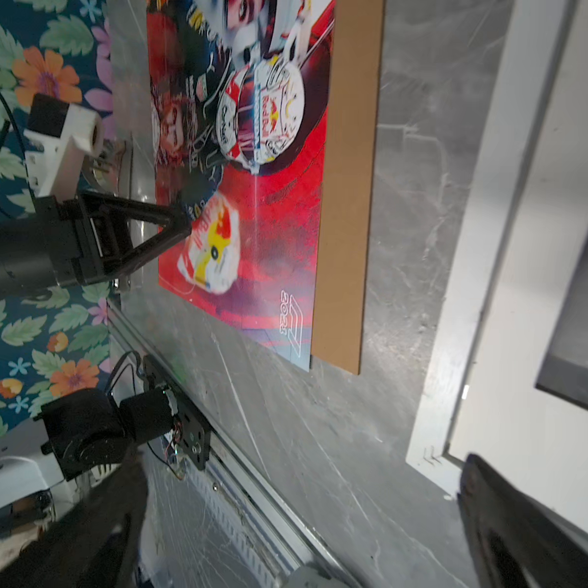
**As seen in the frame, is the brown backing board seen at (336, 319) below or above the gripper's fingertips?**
above

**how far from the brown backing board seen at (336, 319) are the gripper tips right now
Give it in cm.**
15.7

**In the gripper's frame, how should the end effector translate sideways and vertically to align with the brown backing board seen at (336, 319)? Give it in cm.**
right 2.9 / down 4.5

